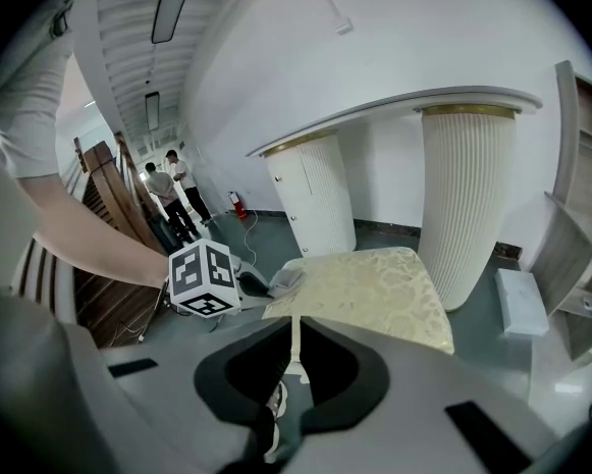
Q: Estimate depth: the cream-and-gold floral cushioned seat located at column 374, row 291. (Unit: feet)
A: From the viewpoint of this photo, the cream-and-gold floral cushioned seat located at column 374, row 291 is 0.8 feet away.
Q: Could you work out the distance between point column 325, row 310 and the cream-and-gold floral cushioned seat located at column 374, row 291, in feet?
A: The segment joining point column 325, row 310 and the cream-and-gold floral cushioned seat located at column 374, row 291 has a length of 0.3 feet.
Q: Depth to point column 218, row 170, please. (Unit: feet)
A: Seen from the camera, point column 218, row 170 lies at a depth of 8.0 feet.
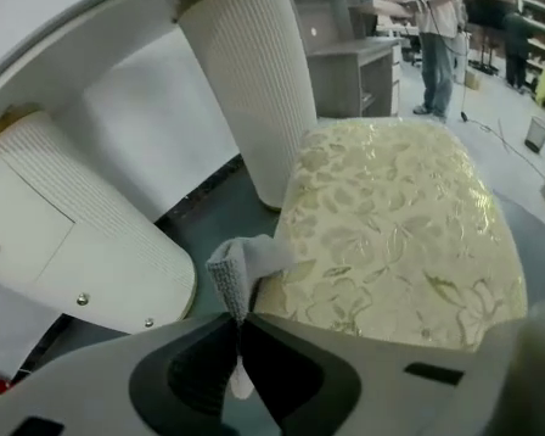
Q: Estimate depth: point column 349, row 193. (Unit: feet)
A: From the viewpoint of this photo, point column 349, row 193 is 0.6 feet away.
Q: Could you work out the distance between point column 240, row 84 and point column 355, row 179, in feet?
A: The segment joining point column 240, row 84 and point column 355, row 179 has a length of 1.3 feet.
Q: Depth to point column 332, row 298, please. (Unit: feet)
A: Seen from the camera, point column 332, row 298 lies at a depth of 0.4 feet.
